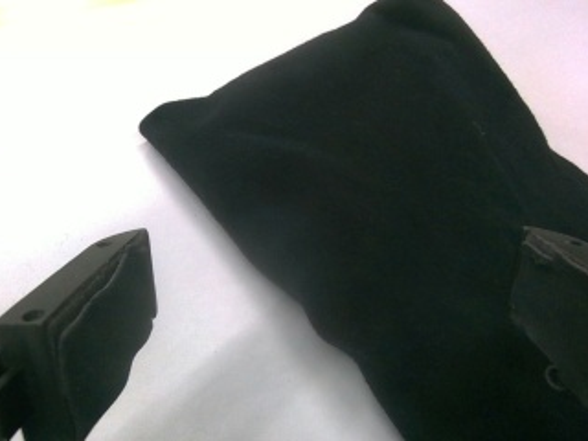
From where this photo was taken, how far away is the cloth seen at <379, 166>, in centimetres?

19.6 cm

How far back from the lens is the surface at <535, 418>, in centimetres?

12.3 cm

Judging from the image, how far is the cloth seen at <379, 166> from the surface at <397, 315>, in centimetres?

7.8 cm

Range to the surface at <370, 327>, in centimetres?

14.1 cm

Please give distance of the surface at <535, 418> from the surface at <340, 124>. Give it in centimetres.

14.8 cm

